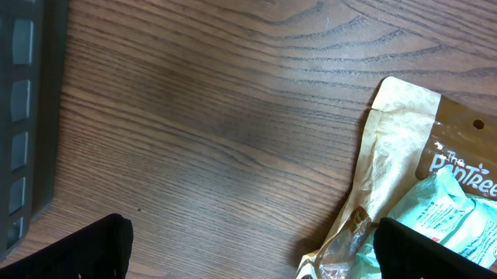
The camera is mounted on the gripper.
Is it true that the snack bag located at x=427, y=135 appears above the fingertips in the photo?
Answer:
yes
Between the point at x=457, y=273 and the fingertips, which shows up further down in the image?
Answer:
the point at x=457, y=273
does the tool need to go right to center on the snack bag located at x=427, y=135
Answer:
yes
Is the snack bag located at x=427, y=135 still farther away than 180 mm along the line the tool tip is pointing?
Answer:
no
